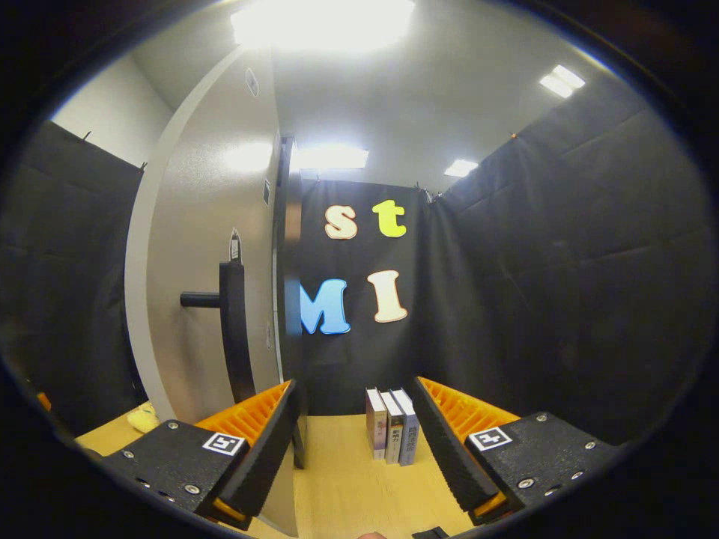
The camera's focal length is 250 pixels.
Input: how far away is point <533, 296> from the camera in this shot
Reply in plain English.
Output: I'd say 25.3 inches.
Input: Camera distance of point <384, 234>? Reply in plain English.
Output: 50.8 inches.
Input: Work out how much farther point <440, 127> lies from the camera than point <275, 192> does. Reply in plain English.
Output: The gap is 65.5 inches.
Input: For my depth test, please say which of point <270, 302> and point <449, 343> is the farther object. Reply in plain English.
Output: Point <449, 343> is the more distant one.
Input: For this image, determine the depth of point <505, 367>. Reply in plain English.
Output: It's about 27.9 inches away.
Input: how far point <505, 367> from point <384, 234>
Reply in plain English.
Output: Around 37.4 inches.
Input: Give me the direct distance from point <440, 127> to point <275, 192>. Reply in plain English.
Output: That's roughly 99.7 inches.
Input: Q: distance between point <533, 296> and point <449, 343>? Reply in plain English.
Output: Straight line: 18.8 inches.
